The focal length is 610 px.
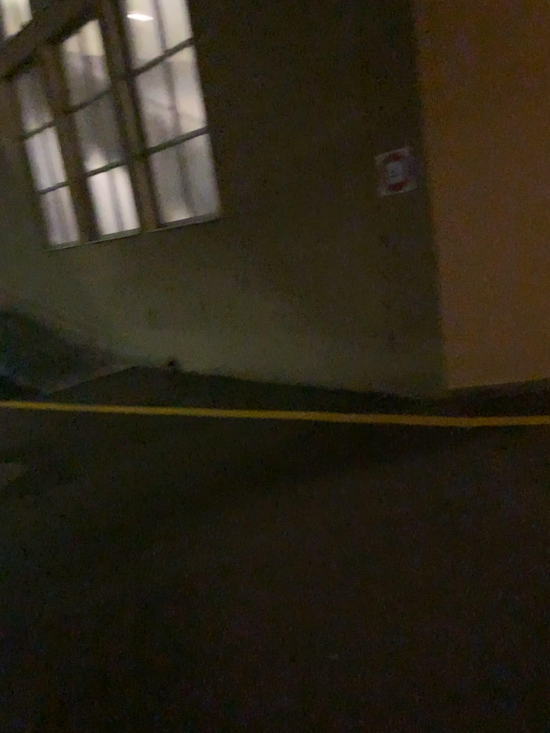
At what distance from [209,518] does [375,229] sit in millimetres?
2434

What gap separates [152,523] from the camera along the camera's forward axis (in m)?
3.51

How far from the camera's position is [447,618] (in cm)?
228

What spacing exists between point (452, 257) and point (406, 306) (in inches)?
18.8

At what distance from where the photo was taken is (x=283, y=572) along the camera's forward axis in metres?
2.78

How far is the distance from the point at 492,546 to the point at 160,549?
1654 mm

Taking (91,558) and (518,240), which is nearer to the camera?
(91,558)

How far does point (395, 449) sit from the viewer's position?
3.98 meters

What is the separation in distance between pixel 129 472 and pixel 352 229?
2.48m

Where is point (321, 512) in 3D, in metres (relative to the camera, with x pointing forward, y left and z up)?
(3.29, -0.26, -0.84)

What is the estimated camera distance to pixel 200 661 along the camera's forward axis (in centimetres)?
227

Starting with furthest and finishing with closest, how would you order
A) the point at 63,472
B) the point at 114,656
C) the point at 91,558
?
the point at 63,472, the point at 91,558, the point at 114,656

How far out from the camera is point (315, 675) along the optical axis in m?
2.10

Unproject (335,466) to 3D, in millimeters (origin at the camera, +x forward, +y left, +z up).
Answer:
(3877, -393, -693)

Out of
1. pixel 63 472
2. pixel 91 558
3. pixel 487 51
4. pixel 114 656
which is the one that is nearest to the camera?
pixel 114 656

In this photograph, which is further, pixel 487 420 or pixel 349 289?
pixel 349 289

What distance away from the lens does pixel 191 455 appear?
14.9ft

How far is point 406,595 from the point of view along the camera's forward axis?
2.46 meters

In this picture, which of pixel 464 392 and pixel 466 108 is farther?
pixel 464 392

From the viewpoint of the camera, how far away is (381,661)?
2.12 m

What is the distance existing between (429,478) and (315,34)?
3.29 m

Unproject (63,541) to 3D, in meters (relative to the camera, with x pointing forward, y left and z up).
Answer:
(3.47, 1.21, -1.05)

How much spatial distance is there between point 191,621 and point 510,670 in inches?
48.9
